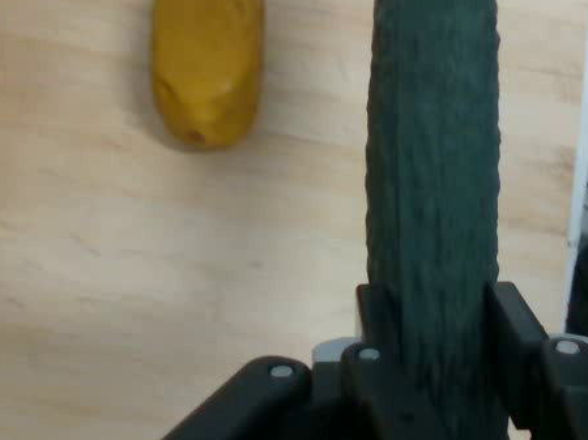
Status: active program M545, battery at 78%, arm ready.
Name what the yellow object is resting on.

a light wooden surface

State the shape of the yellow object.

rounded and oblong

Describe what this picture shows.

A black gripper holds a long, dark green, cucumber-like object above a light wooden surface, with a smooth yellow object lying nearby.

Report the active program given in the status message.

The active program is M545.

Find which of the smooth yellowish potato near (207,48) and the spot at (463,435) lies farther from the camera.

the smooth yellowish potato near (207,48)

